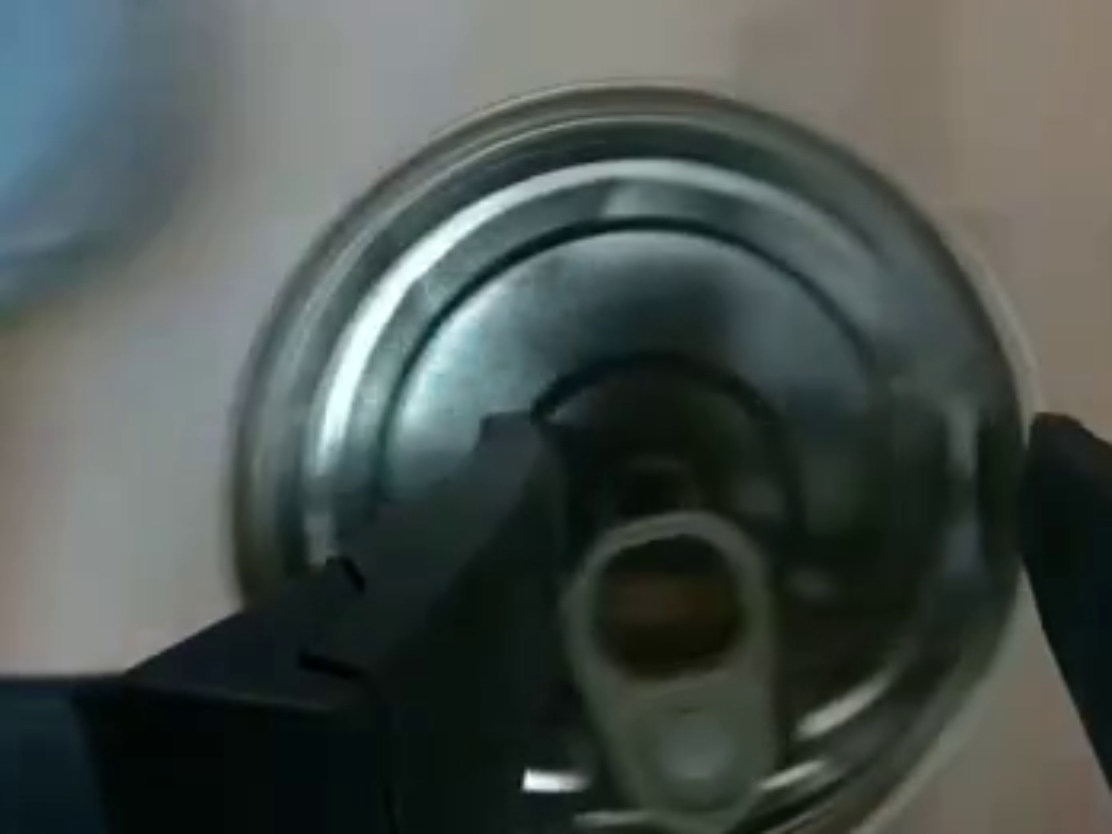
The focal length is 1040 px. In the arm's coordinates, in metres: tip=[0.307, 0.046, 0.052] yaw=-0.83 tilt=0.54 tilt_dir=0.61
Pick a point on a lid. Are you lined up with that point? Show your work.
Lid: pixel (634, 349)
Where the gripper would land: (757, 476)
Offset right in the picture ~ -0.016 m
Offset up in the picture ~ 0.016 m
Picture right, in the arm's axes = (cos(yaw), sin(yaw)) = (cos(-0.83), sin(-0.83)) = (0.675, -0.738)
Picture up, in the arm's axes = (-sin(yaw), cos(yaw)) = (0.738, 0.675)
Move = offset right * picture right + offset up * picture up = -0.016 * (0.675, -0.738) + 0.016 * (0.738, 0.675) = (0.001, 0.023) m
Target = tip + move = (0.307, 0.046) + (0.001, 0.023) = (0.308, 0.069) m
Length of the move = sqrt(0.001**2 + 0.023**2) = 0.023 m
Lined up (within 0.02 m)? 0.023 >= 0.02, so no
